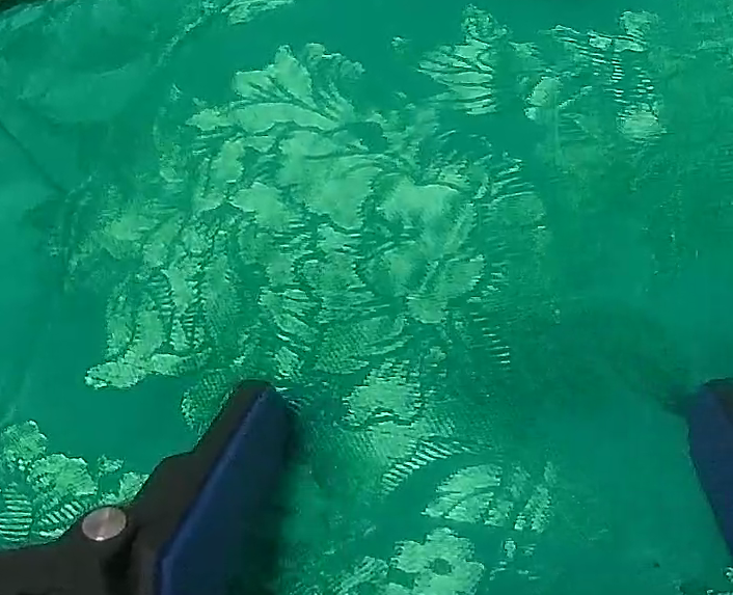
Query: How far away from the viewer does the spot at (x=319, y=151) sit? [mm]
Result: I'd say 136 millimeters.
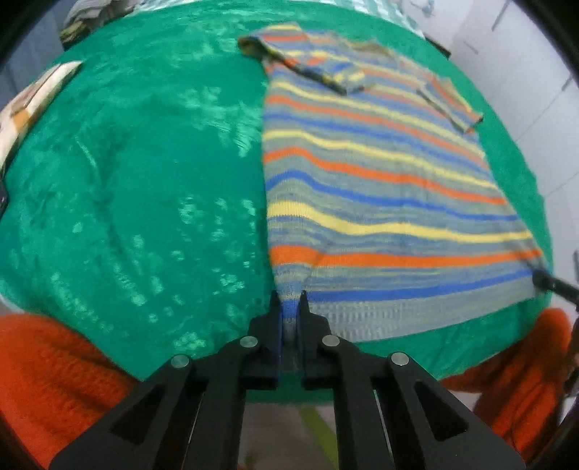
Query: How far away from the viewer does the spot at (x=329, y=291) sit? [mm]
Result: I'd say 134 millimeters.
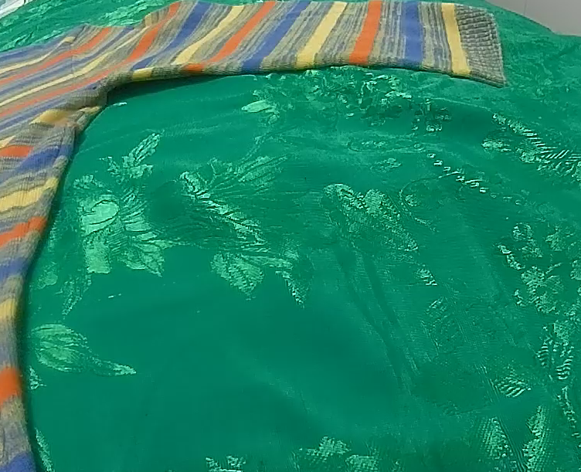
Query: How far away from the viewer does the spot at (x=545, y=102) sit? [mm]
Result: I'd say 206 millimeters.
